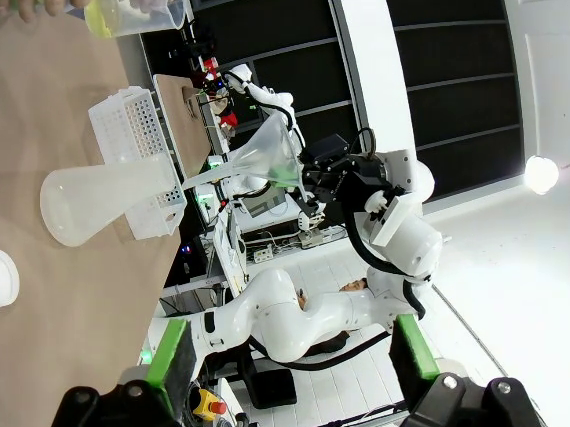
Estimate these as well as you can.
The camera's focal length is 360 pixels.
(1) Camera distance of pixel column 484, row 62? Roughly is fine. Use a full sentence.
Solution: The camera sees pixel column 484, row 62 at a depth of 4.12 metres.
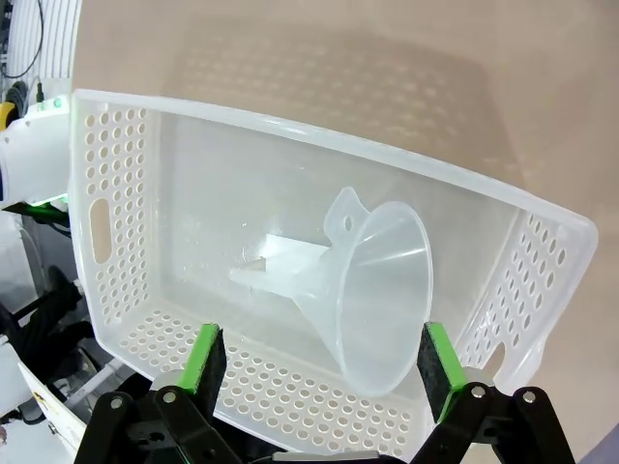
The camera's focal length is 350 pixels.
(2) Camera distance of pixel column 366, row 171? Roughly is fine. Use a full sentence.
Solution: The camera sees pixel column 366, row 171 at a depth of 0.21 metres.
